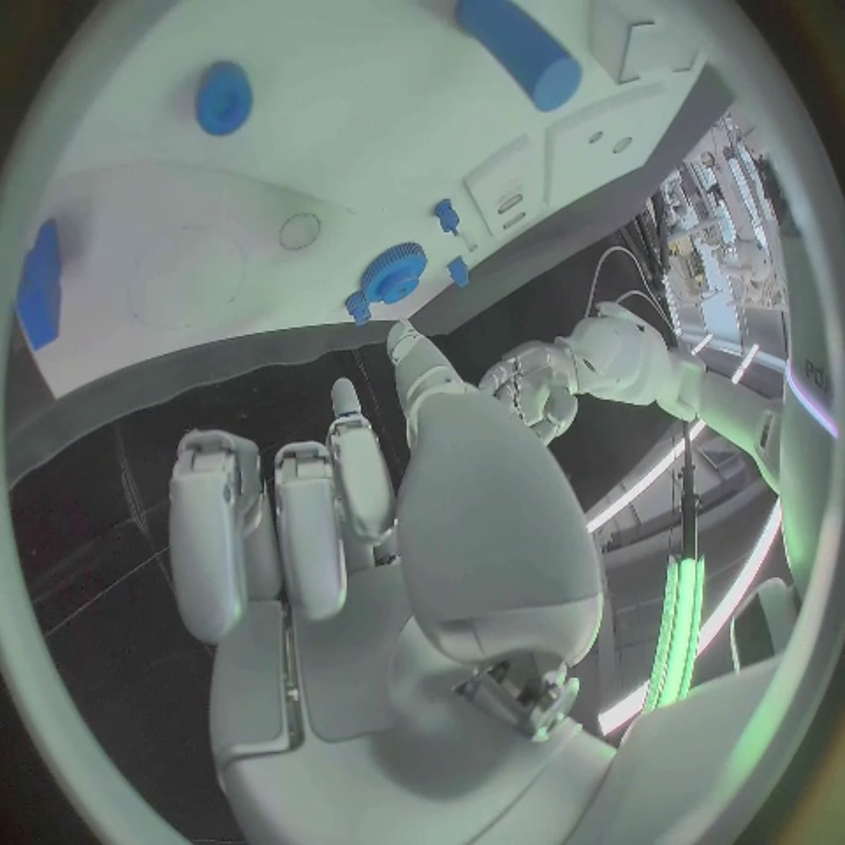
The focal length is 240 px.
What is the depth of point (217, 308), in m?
0.11
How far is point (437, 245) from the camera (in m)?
0.20
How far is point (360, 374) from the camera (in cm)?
90.1
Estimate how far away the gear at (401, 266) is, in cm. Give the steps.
Actual span ≈ 5.8 cm
Edge pixels: (368, 301), (421, 247)
Span in the image = √((421 − 368)² + (301 − 247)²) = 76 px
Distance = focal length × actual span ÷ span in the image = 240 × 5.8 ÷ 76 = 18.3 cm
